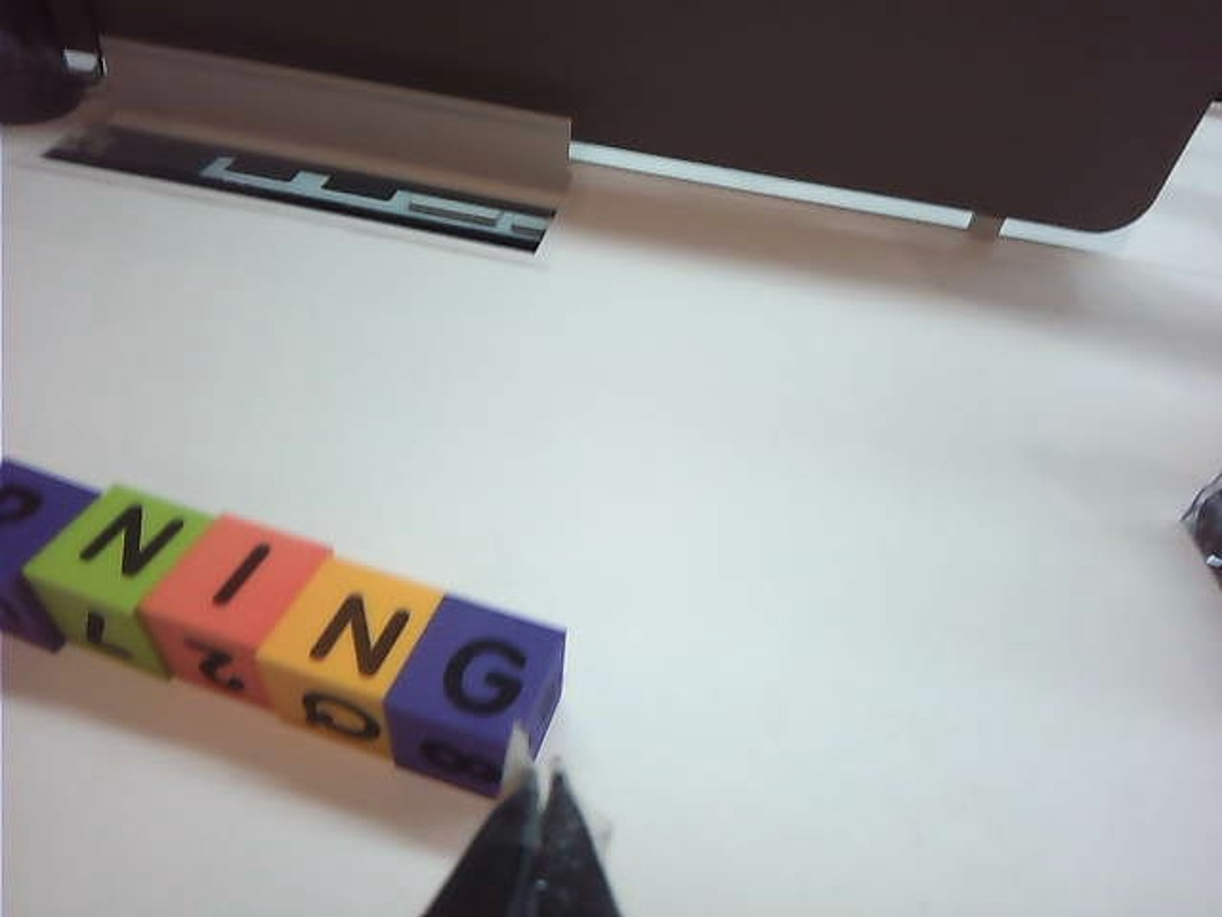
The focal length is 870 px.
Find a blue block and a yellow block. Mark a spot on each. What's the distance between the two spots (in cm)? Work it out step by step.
Blue block: pixel (41, 505), depth ≈ 35.0 cm
Yellow block: pixel (333, 658), depth ≈ 31.2 cm
Gap in the image plane ≈ 14.0 cm
Depth gap = 35.0 - 31.2 = 3.8 cm
Straight-line distance = √(gap in the image plane² + depth gap²) = √(14.0² + 3.8²) = 14.5 cm
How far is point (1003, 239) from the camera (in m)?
0.687
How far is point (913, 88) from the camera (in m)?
0.588
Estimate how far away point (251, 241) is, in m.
0.590
